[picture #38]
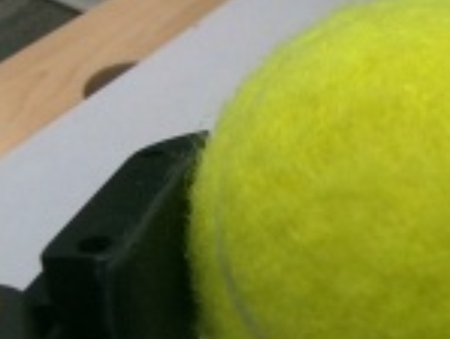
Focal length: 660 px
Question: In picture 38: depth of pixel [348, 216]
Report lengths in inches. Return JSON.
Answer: {"value_in": 2.4}

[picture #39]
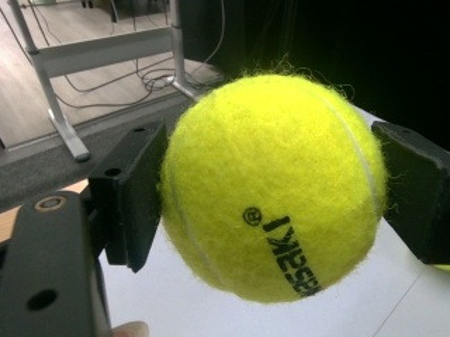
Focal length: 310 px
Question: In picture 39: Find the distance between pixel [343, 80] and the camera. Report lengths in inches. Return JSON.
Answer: {"value_in": 52.7}

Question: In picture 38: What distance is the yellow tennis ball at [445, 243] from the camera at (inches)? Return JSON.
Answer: {"value_in": 2.3}

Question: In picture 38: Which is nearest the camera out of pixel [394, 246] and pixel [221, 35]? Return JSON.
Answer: {"value": "pixel [394, 246]"}

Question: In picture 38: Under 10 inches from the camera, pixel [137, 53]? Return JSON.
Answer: {"value": false}

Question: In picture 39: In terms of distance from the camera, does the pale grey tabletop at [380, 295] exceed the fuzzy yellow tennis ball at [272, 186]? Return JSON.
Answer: {"value": true}

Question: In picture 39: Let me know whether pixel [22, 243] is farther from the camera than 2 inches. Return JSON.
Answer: {"value": true}

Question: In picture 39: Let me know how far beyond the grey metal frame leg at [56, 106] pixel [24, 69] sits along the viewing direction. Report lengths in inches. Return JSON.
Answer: {"value_in": 24.5}

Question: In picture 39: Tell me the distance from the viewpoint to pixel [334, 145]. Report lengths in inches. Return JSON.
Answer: {"value_in": 3.0}

